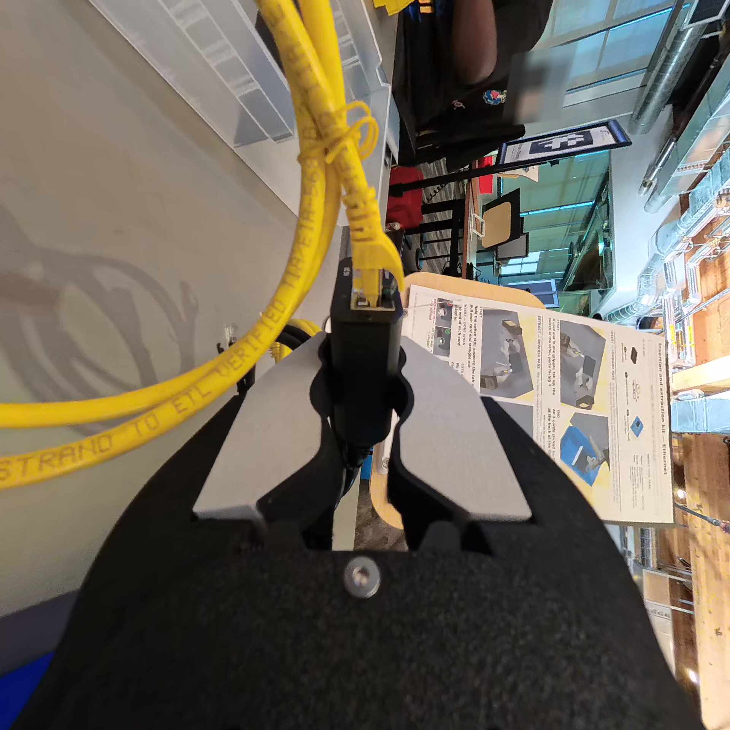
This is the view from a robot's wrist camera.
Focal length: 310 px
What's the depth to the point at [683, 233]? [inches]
Its depth is about 140.4 in.

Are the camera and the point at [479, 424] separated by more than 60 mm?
Yes

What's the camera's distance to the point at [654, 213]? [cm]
Somewhere near 445.1 cm.

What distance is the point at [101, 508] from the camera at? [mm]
The depth is 214 mm.

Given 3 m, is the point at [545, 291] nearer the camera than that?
Yes

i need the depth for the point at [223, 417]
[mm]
84 mm or so.

